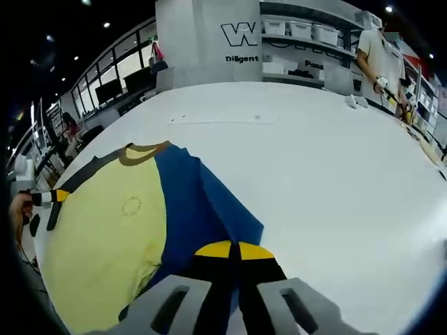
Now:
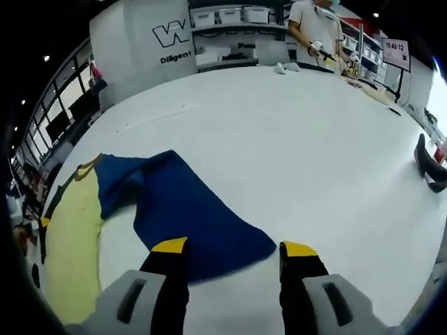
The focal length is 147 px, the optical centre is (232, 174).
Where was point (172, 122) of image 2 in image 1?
[244, 132]
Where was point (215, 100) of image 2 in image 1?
[293, 121]
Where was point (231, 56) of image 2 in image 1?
[297, 72]
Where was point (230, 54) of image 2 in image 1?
[297, 69]
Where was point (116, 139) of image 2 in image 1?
[169, 129]
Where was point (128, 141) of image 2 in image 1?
[184, 136]
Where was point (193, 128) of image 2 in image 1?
[270, 150]
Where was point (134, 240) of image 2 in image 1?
hidden
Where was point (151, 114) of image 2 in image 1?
[216, 112]
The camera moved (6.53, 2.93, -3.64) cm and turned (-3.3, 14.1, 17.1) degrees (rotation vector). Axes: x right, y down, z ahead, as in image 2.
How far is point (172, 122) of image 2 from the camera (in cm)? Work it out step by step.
Same point in image 1: (244, 132)
Lens distortion: too large to triangulate
Estimated depth ≈ 30.4 cm
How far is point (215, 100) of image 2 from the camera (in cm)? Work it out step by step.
Same point in image 1: (293, 121)
Lens distortion: too large to triangulate
Estimated depth ≈ 35.6 cm
